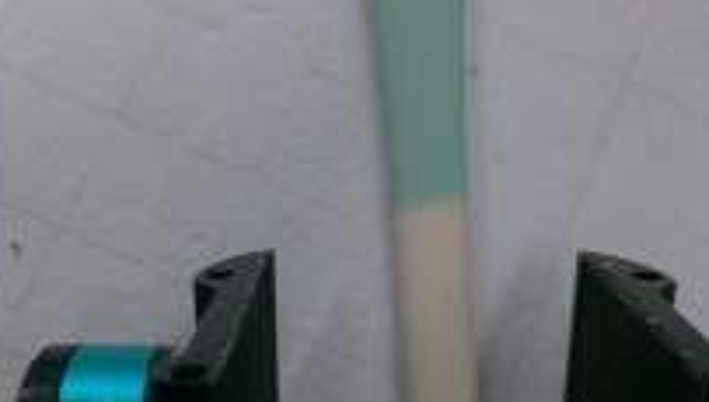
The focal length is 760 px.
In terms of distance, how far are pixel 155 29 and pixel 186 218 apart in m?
0.032

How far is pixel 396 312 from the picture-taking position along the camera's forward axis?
11.4cm

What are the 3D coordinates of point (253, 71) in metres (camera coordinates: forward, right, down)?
(0.124, -0.016, -0.020)

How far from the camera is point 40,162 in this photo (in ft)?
0.387

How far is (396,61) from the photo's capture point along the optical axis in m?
0.124

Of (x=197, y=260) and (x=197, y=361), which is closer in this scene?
(x=197, y=361)

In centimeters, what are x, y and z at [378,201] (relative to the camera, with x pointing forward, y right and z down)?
(11.9, 0.4, 0.0)

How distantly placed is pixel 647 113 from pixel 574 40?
17 mm

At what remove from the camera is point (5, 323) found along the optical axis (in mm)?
111

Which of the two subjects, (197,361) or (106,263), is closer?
(197,361)

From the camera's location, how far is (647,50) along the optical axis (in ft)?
0.419

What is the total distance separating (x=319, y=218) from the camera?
0.385ft

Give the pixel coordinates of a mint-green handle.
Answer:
(417,68)

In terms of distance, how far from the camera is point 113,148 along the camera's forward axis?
0.119m

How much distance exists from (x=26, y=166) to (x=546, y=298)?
0.083 metres

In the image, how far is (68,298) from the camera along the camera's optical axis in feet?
0.368

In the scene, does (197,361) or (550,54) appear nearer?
(197,361)
